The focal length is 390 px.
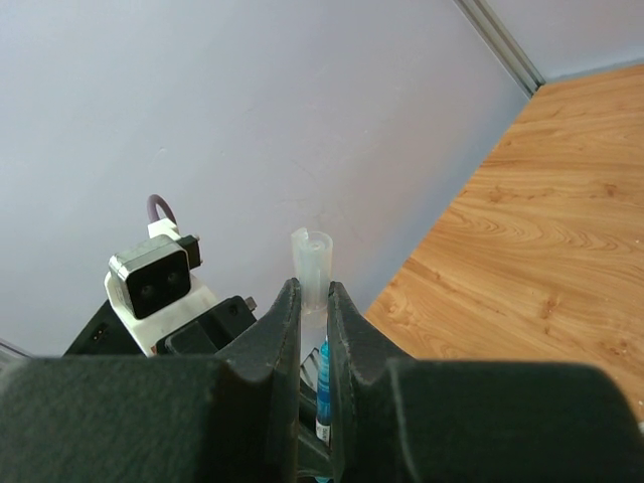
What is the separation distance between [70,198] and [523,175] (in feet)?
2.471

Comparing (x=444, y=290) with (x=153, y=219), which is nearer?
(x=153, y=219)

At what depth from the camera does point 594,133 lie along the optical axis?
58.8cm

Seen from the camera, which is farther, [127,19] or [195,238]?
[127,19]

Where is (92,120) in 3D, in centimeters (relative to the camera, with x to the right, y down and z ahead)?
(-36.5, -19.0, 62.2)

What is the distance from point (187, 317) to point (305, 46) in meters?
0.590

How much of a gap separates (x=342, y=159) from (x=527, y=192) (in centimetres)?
32.7

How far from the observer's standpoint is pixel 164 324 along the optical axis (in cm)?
25.0

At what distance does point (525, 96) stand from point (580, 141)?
290 mm

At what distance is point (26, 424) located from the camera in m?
0.030

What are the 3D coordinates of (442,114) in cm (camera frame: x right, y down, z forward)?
(25.1, -25.4, 79.4)

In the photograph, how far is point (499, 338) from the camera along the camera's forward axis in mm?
493

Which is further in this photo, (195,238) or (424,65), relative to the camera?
(424,65)

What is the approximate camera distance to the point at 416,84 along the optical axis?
0.765 meters

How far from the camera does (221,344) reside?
0.241 meters

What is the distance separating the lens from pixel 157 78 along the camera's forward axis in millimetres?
636

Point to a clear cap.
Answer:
(313,257)

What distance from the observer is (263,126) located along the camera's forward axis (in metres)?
0.700
